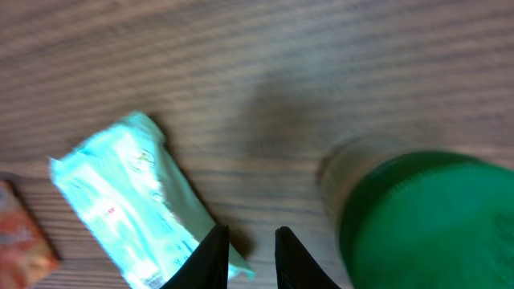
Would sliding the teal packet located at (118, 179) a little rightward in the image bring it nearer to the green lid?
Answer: Yes.
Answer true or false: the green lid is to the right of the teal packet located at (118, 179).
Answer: True.
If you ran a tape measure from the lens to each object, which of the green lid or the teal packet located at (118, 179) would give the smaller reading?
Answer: The green lid.
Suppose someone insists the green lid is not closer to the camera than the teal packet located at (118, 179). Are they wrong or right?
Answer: Wrong.
